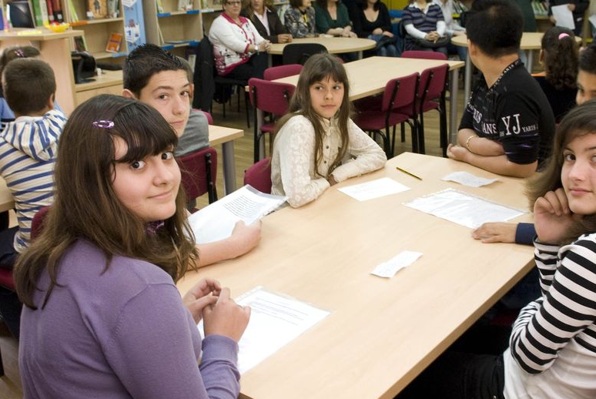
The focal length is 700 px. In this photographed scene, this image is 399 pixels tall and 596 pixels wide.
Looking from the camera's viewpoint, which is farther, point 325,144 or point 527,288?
point 325,144

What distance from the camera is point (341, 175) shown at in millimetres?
2531

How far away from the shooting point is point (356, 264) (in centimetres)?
184

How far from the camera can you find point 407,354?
1.43 meters

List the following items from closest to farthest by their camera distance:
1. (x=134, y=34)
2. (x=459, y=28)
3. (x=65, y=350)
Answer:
(x=65, y=350)
(x=134, y=34)
(x=459, y=28)

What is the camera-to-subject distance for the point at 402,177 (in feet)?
8.48

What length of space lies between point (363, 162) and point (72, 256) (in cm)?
160

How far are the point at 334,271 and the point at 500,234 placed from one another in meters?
0.49

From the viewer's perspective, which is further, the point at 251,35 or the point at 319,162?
the point at 251,35

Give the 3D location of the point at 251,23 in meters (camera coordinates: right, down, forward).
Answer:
(-0.46, -1.75, 6.92)

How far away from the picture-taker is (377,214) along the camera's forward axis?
7.24 feet

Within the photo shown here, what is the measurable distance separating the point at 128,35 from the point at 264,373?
19.2 ft

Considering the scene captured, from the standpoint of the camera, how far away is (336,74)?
2.63 meters

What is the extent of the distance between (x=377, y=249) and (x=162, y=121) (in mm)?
862

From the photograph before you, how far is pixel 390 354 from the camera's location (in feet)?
4.68

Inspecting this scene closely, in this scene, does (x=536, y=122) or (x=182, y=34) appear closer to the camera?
(x=536, y=122)

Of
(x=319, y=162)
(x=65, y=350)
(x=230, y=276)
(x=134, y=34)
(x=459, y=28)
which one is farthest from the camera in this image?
(x=459, y=28)

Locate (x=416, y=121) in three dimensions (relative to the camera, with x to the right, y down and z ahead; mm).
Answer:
(852, -564, 5042)

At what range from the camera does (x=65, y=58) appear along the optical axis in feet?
16.7

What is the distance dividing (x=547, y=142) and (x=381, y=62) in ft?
10.3

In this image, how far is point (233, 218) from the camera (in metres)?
2.12

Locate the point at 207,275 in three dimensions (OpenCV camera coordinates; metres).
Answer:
(-0.23, 0.19, 1.82)

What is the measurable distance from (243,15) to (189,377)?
6.34 meters
